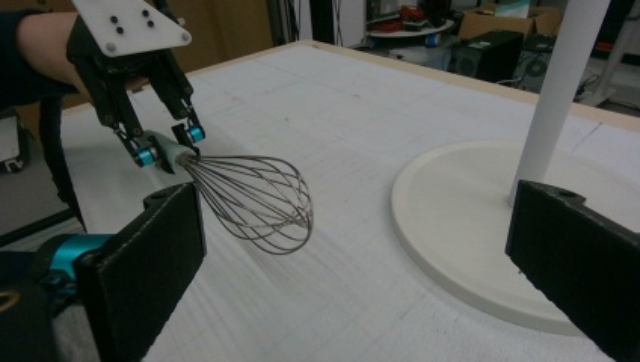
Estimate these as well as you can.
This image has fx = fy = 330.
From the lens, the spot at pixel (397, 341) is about 195 mm away.
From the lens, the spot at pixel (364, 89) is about 514 mm away.
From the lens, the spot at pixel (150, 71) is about 288 mm away.
